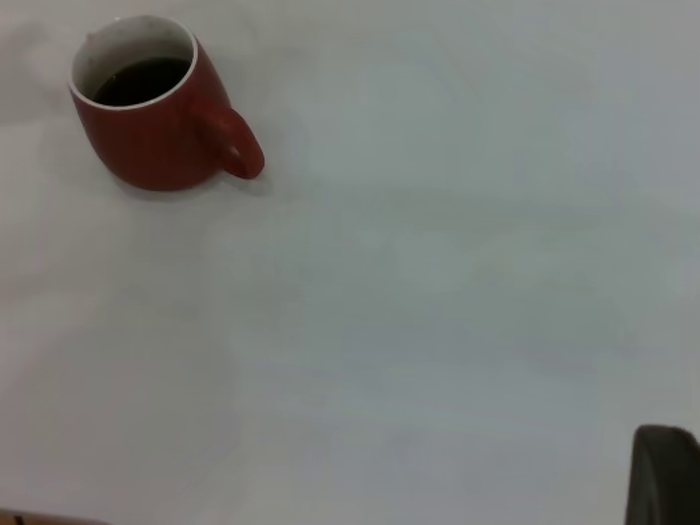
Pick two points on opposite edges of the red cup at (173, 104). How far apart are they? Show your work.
Actual size ≈ 9.5 cm
Edge pixels: (95, 150), (218, 79)
Apparent size = √((218 - 95)² + (150 - 79)²) = 142 px
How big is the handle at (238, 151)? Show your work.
Actual size ≈ 6.0 cm
Edge pixels: (212, 104), (253, 178)
Apparent size = √((253 - 212)² + (178 - 104)²) = 85 px
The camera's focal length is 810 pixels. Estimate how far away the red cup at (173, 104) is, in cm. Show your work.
Distance from the camera = focal length · actual size / apparent size = 810 · 9.5 / 142 = 54.2 cm
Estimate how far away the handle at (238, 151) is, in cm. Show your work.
Distance from the camera = focal length · actual size / apparent size = 810 · 6.0 / 85 = 57.2 cm
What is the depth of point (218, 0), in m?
0.668
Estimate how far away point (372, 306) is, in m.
0.539
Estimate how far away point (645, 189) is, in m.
0.585
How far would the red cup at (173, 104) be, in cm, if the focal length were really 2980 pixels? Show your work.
Distance from the camera = focal length · actual size / apparent size = 2980 · 9.5 / 142 = 199.4 cm
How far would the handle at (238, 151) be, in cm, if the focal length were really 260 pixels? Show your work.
Distance from the camera = focal length · actual size / apparent size = 260 · 6.0 / 85 = 18.4 cm
